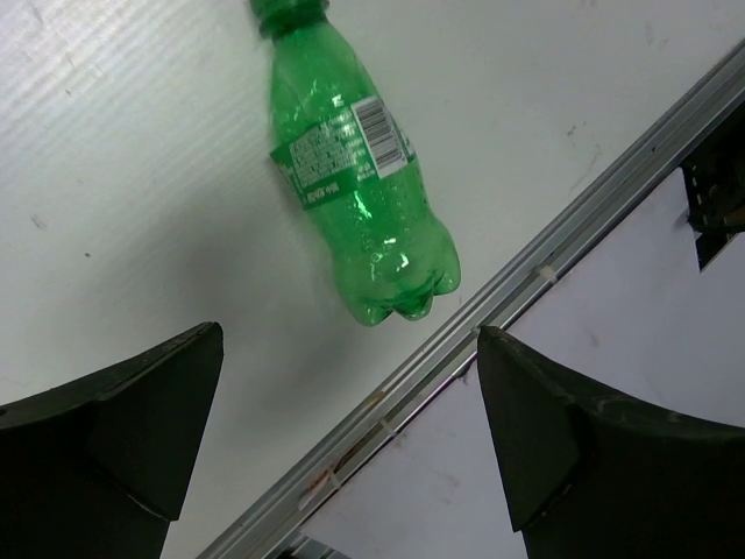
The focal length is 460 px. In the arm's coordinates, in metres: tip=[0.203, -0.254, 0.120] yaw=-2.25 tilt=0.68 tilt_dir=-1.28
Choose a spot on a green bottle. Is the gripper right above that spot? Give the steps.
Green bottle: pixel (350, 165)
Where the gripper would land: (271, 252)
Offset right in the image ≈ 0.021 m
Offset up in the image ≈ 0.048 m
Image right, in the arm's axes = (cos(yaw), sin(yaw)) = (cos(-2.25), sin(-2.25)) = (-0.628, -0.778)
Image up, in the arm's axes = (-sin(yaw), cos(yaw)) = (0.778, -0.628)
Move = offset right × image right + offset up × image up = 0.021 × (-0.628, -0.778) + 0.048 × (0.778, -0.628) = (0.024, -0.046) m
Goal = tip + move = (0.203, -0.254) + (0.024, -0.046) = (0.227, -0.300) m
Length of the move = √(0.024² + (-0.046)²) = 0.052 m
Lined up (within 0.02 m)? 0.052 ≥ 0.02, so no
